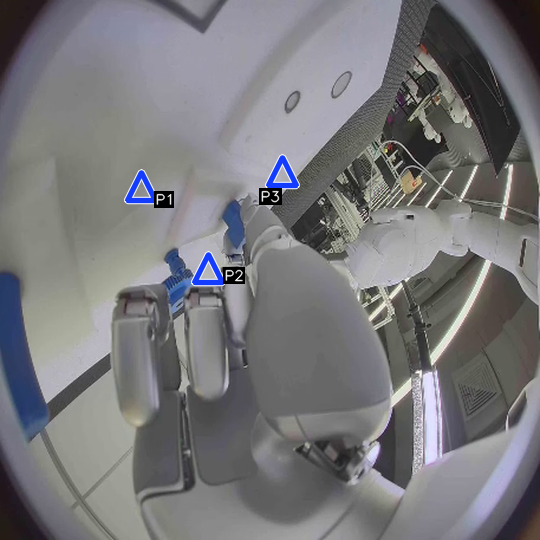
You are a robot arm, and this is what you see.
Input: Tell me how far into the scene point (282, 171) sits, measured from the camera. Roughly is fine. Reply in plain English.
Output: Its depth is about 16 centimetres.
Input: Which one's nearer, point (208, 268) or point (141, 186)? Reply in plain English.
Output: Point (141, 186) sits closer.
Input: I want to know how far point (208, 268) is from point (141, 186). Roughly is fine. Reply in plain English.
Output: That's roughly 19 centimetres.
